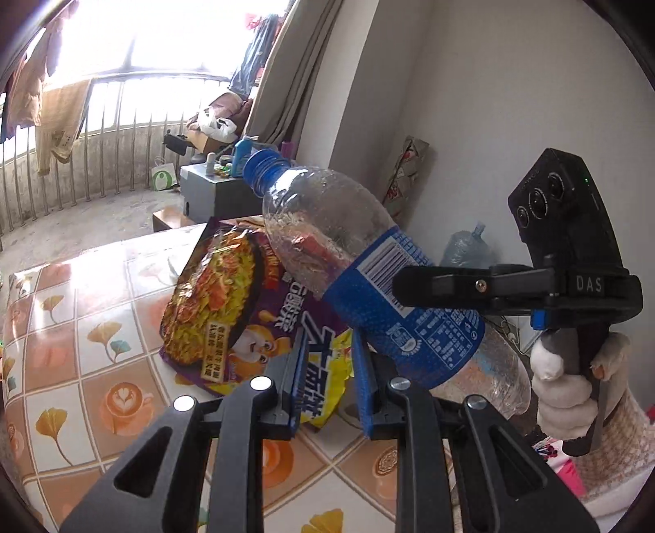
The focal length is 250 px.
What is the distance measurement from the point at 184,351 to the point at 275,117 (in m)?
1.514

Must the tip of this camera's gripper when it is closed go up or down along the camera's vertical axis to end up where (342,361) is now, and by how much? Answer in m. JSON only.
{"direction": "down", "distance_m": 0.051}

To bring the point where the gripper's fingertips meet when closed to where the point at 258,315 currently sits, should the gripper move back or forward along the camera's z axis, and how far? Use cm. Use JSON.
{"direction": "forward", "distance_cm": 11.1}

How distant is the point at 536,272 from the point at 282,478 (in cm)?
24.6

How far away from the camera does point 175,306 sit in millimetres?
245

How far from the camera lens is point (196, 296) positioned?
0.242 meters

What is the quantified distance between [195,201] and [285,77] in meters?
0.888

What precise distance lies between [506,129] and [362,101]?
3.071 ft

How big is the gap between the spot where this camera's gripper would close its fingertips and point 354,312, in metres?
0.023

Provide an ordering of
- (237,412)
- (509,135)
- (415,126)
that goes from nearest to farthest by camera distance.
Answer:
(237,412)
(509,135)
(415,126)

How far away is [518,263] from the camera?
1315 mm

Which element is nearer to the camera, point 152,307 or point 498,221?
point 152,307

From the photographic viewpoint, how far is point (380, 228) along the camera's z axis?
0.140 m

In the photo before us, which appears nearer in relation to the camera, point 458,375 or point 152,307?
point 458,375

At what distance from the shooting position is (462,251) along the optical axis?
1333 millimetres

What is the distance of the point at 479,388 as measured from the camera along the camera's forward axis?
124 millimetres

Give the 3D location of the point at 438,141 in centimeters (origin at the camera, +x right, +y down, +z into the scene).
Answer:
(75.0, -91.3, 142.3)

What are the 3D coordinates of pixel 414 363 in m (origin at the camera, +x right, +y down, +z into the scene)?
(0.051, 0.051, 0.135)

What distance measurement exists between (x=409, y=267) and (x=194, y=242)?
1.426 ft

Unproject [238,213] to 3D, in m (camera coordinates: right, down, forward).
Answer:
(-0.431, -0.298, 1.131)

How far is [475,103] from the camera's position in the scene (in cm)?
115.0

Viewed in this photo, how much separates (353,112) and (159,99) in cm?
167.4

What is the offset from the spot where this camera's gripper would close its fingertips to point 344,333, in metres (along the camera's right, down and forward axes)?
(0.018, 0.025, 0.130)

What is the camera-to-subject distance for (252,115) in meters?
1.187

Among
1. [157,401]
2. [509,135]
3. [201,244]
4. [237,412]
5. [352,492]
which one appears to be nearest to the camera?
[237,412]

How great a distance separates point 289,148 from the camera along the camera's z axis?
1233 mm

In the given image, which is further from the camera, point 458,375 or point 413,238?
point 413,238
